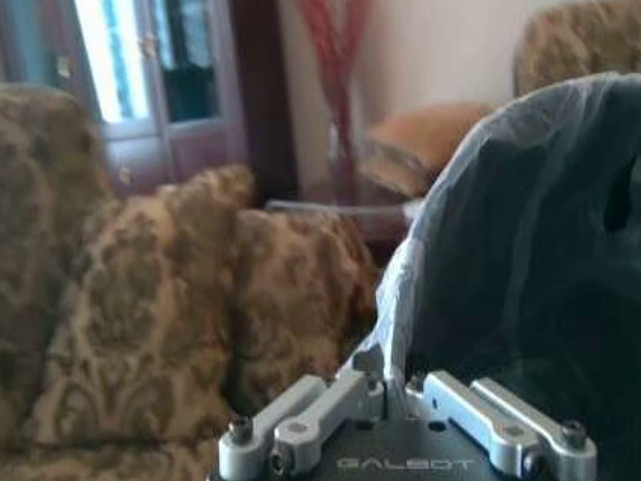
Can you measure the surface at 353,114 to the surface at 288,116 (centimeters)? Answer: roughly 34 cm
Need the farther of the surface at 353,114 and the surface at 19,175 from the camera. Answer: the surface at 353,114
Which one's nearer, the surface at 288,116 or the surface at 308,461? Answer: the surface at 308,461
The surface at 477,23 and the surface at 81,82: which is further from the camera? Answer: the surface at 81,82
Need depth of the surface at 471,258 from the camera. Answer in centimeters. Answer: roughly 25 cm
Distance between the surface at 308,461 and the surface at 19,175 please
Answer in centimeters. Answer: roughly 116 cm
